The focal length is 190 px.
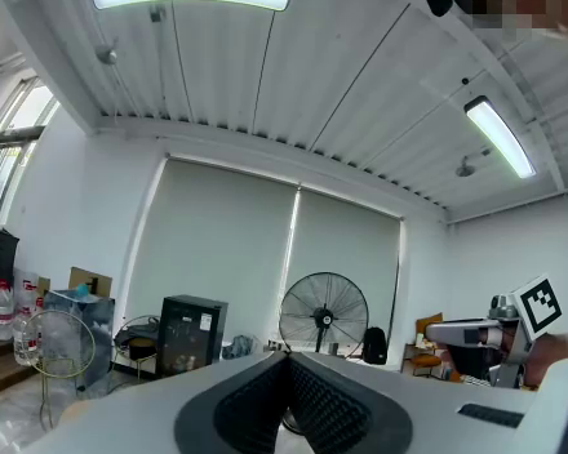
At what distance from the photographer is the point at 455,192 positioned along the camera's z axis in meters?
2.359

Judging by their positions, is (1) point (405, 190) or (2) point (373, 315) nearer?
(2) point (373, 315)

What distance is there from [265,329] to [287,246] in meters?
1.020

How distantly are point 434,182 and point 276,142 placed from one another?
7.236 ft

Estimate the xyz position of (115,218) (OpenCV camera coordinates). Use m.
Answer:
(-1.861, -0.150, 1.802)

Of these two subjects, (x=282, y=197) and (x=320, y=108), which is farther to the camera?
(x=282, y=197)

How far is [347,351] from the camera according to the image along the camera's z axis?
215.8cm

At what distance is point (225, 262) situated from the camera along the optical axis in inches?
84.50

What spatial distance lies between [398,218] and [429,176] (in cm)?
83.1

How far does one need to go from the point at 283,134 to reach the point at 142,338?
2.561m

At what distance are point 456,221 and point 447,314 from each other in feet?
5.134

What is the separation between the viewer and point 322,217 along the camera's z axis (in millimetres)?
2540

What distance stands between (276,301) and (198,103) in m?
2.385

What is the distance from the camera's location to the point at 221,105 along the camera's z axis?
1.908 metres

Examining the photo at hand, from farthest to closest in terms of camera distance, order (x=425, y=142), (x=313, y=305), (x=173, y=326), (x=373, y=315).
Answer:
(x=373, y=315)
(x=425, y=142)
(x=313, y=305)
(x=173, y=326)

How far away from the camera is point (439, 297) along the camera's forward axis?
242.7 centimetres

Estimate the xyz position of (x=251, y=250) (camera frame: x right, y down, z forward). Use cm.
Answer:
(-38.5, 27.4, 224.1)

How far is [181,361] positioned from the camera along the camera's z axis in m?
1.002

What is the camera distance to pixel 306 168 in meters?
2.381

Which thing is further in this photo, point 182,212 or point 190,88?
point 182,212

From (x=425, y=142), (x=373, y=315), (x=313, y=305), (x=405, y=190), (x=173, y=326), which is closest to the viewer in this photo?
(x=173, y=326)

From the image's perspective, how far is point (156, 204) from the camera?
83.98 inches

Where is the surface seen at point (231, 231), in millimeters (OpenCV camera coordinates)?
(-611, 46, 2249)
